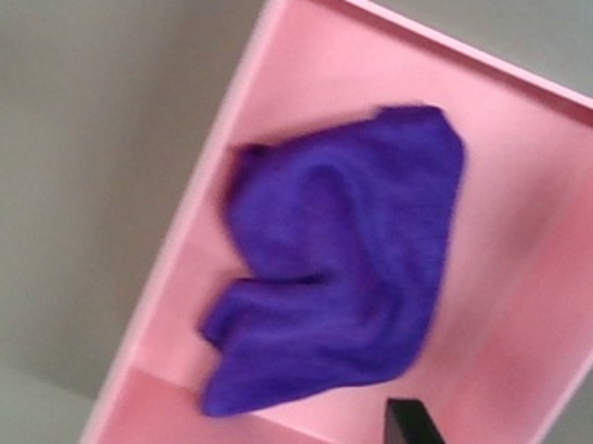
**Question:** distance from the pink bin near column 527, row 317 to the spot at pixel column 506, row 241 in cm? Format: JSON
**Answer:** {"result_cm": 5.1}

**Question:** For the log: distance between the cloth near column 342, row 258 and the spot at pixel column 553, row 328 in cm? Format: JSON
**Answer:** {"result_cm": 13.2}

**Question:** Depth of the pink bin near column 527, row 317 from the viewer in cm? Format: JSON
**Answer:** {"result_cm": 49.8}

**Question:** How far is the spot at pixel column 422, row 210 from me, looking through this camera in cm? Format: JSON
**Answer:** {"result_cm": 47.0}

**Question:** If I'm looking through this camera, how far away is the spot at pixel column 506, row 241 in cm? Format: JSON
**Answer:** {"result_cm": 51.0}

